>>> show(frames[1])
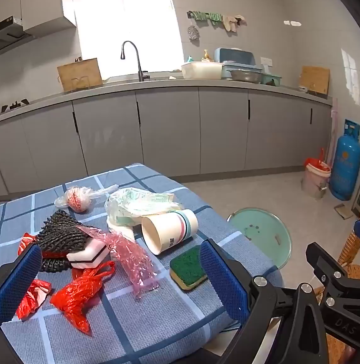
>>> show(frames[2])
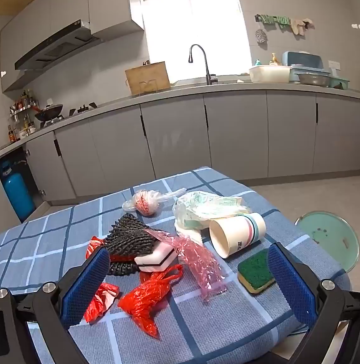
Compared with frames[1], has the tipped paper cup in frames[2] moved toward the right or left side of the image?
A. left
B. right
B.
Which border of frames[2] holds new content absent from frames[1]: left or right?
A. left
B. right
A.
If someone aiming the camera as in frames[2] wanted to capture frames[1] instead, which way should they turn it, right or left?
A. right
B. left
A.
